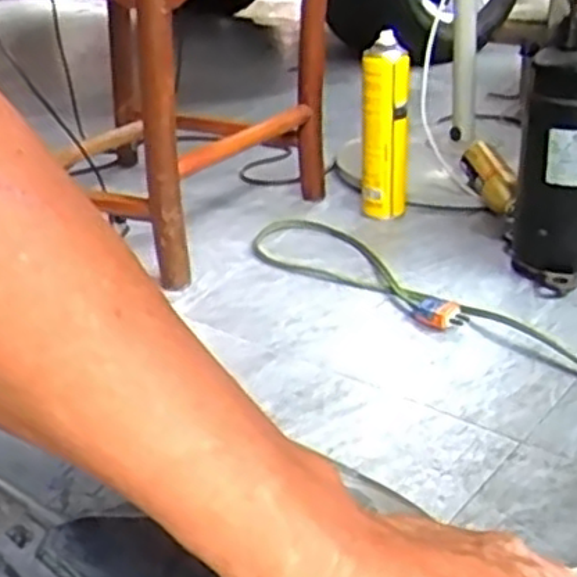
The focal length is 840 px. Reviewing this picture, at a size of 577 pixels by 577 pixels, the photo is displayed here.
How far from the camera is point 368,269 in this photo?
107.5 cm

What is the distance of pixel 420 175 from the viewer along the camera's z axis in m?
1.366

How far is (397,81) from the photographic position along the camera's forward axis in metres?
1.155

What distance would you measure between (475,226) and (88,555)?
0.942 metres

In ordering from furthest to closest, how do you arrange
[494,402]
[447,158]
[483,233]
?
[447,158]
[483,233]
[494,402]

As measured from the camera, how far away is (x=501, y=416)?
77.2cm

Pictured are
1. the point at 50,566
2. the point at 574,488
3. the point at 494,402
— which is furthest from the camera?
the point at 494,402

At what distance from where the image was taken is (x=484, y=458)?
72.4cm

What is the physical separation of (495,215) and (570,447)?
0.550 metres

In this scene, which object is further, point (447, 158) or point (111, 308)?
point (447, 158)

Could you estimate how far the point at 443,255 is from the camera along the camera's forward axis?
1111 millimetres

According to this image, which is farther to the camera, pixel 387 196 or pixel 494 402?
pixel 387 196

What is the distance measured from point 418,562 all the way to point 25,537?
165 mm

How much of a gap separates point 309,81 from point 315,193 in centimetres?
17.6

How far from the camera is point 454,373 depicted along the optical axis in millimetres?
843

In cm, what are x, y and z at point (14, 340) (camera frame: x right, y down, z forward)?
(-7.8, 1.5, 24.5)

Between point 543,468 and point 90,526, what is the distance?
0.462 meters

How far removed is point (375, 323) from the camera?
3.124 ft

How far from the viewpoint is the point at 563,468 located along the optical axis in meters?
0.699

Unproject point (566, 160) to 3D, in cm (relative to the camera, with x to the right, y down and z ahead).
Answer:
(31.8, -14.7, 94.8)

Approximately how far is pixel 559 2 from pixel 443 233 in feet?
1.174

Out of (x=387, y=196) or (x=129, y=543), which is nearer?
(x=129, y=543)

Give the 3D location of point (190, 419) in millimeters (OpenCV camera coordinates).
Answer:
(-30, 40, 260)
